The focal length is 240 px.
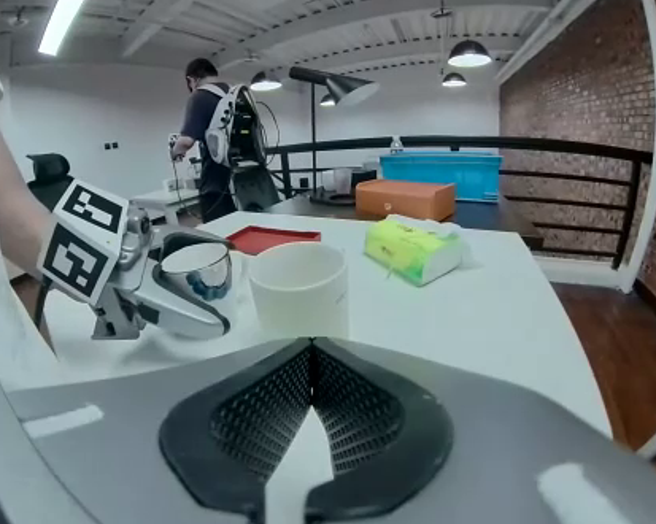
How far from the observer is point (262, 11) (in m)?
2.125

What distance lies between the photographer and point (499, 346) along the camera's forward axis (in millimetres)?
216

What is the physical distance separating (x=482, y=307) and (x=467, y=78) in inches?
228.34

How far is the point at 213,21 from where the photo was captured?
2104mm

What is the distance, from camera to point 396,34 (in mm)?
3011

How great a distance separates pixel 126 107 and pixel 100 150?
0.787 meters

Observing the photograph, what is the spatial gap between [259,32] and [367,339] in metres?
4.563

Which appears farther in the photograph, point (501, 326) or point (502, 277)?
point (502, 277)

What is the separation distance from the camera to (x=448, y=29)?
264.4 centimetres

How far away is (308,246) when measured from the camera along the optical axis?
0.240 metres

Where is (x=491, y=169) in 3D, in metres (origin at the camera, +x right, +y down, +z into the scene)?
(0.505, -0.264, 0.621)

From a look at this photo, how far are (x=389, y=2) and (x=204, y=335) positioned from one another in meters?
3.886

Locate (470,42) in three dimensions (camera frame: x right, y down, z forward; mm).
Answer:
(1622, -2278, 1723)

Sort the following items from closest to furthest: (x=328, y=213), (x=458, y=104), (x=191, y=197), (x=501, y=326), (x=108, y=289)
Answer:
(x=108, y=289)
(x=501, y=326)
(x=328, y=213)
(x=191, y=197)
(x=458, y=104)

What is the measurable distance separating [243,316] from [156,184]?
4141 millimetres

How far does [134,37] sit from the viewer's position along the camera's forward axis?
5.459ft

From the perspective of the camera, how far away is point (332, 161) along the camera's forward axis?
4.724 meters

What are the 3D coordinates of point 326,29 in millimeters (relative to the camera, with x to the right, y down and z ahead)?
(34, -3220, 2406)

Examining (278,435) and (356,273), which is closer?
(278,435)

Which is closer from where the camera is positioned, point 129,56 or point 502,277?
point 502,277

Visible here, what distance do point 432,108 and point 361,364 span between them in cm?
573.8

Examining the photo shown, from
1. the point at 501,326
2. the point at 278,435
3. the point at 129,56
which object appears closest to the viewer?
the point at 278,435

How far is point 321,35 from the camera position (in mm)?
2974
